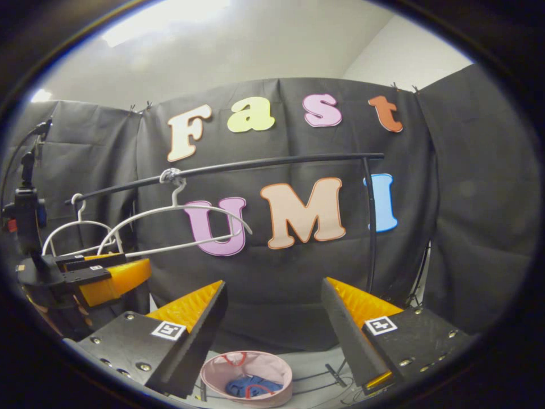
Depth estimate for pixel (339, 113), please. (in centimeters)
Around 79.9cm
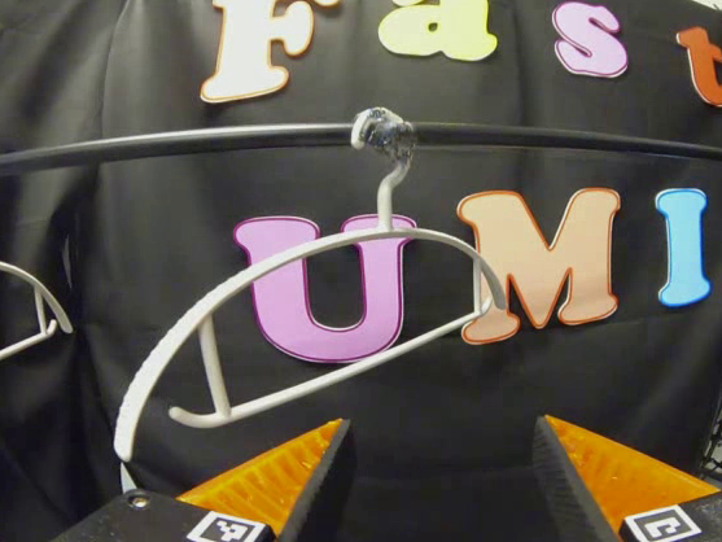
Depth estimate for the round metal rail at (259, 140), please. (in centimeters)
Around 24.7cm
